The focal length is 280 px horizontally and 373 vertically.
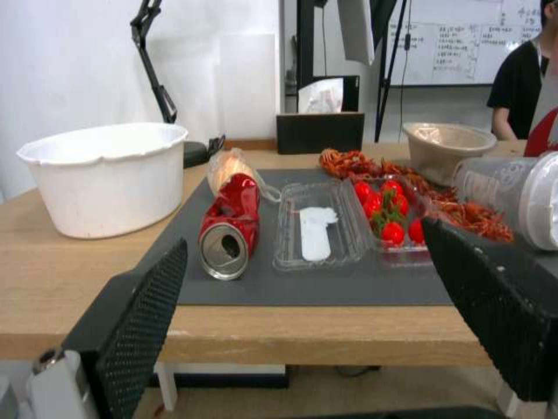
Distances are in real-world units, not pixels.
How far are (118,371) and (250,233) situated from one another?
244 millimetres

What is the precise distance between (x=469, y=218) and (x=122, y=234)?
487 millimetres

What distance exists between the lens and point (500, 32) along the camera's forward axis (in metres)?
2.466

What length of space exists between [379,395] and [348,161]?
88.3 centimetres

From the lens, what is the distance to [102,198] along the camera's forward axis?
14.96 inches

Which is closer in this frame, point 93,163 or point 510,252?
point 510,252

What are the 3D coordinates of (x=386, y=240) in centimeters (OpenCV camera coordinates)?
(12.8, 2.5, 33.7)

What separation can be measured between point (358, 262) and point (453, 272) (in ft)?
0.773

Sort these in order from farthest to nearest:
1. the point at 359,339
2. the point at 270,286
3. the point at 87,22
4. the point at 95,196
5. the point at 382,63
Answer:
the point at 382,63 → the point at 87,22 → the point at 95,196 → the point at 270,286 → the point at 359,339

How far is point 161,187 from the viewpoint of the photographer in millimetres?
432

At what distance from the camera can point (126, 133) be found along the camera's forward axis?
55.6cm

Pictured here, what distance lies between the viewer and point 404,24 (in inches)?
96.99

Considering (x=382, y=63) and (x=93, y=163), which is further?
(x=382, y=63)

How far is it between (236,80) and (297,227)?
513mm

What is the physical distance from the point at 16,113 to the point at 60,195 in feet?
2.607

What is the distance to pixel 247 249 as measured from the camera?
29.8cm

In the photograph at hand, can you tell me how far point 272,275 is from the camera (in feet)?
1.040

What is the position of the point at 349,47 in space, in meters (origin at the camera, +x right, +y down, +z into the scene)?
(0.395, -0.688, 1.585)

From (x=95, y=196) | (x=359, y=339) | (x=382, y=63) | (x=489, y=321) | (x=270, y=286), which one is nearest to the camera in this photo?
(x=489, y=321)

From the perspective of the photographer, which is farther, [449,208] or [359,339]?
[449,208]

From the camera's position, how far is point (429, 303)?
0.269 meters

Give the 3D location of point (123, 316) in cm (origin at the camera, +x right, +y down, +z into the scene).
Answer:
(-4.0, 2.0, 7.3)

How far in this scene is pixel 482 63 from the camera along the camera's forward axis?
2543 mm
